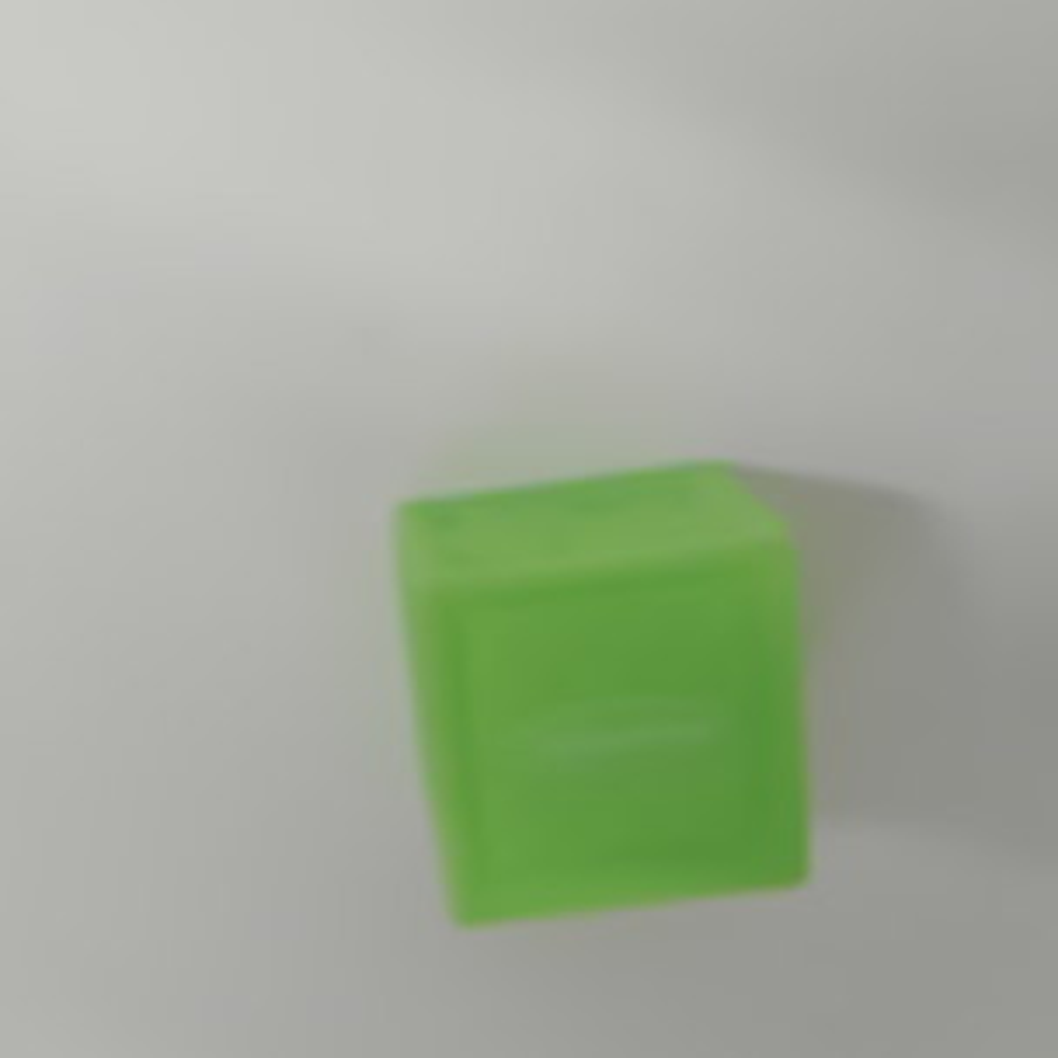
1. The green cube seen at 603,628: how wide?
The real-world width of the green cube seen at 603,628 is close to 5.4 cm.
